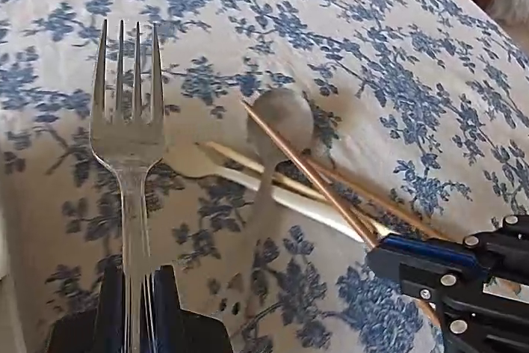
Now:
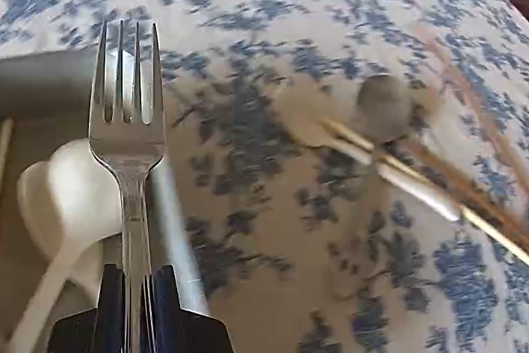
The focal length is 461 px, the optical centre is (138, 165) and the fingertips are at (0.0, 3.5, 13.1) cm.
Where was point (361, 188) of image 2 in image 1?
[249, 217]
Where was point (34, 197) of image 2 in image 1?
out of view
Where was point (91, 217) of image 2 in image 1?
out of view
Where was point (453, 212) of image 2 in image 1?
[361, 232]
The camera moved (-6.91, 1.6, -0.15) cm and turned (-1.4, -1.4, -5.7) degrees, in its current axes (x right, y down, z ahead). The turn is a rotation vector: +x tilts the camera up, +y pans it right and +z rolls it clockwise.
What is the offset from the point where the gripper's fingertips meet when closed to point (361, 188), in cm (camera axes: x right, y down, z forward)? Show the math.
Match in image 1: (249, 217)
Lens distortion: too large to triangulate
Depth ≈ 25.9 cm
Right of the camera ≈ 13.6 cm
Down from the camera ≈ 1.5 cm
Offset = (right, down, depth) - fingertips = (13.6, 1.5, 25.9) - (0.0, 3.5, 13.1) = (13.6, -2.0, 12.8) cm
Between the fingers? no
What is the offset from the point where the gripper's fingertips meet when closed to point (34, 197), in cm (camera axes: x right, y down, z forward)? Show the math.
Match in image 1: out of view, so can't triangulate
Depth ≈ 22.2 cm
Right of the camera = (x - centre x) * depth / focal length = (34 - 138) * 22.2 / 461 = -5.0 cm
Down from the camera = (y - centre y) * depth / focal length = (197 - 165) * 22.2 / 461 = 1.5 cm
Offset = (right, down, depth) - fingertips = (-5.0, 1.5, 22.2) - (0.0, 3.5, 13.1) = (-5.0, -2.0, 9.1) cm
Between the fingers? no
